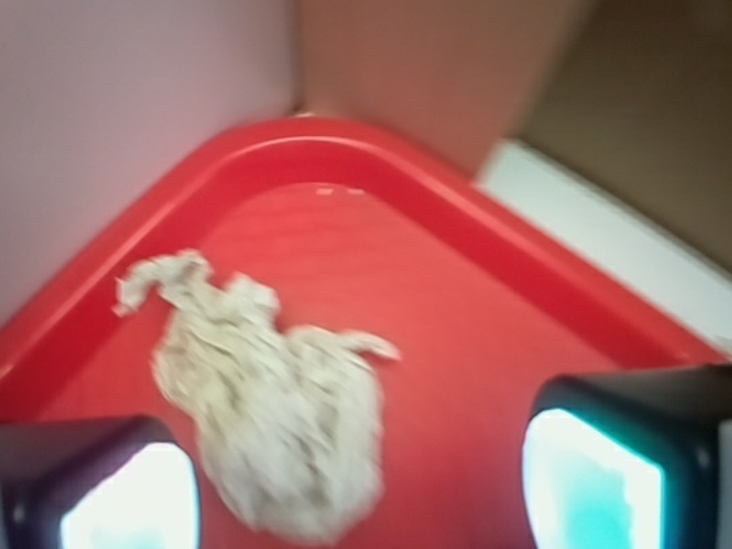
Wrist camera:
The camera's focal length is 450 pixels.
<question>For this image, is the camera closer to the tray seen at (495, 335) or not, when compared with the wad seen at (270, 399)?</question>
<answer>no</answer>
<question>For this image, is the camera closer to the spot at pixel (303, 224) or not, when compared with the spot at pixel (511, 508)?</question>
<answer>no</answer>
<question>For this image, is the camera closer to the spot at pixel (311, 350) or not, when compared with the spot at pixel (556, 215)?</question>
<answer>yes</answer>
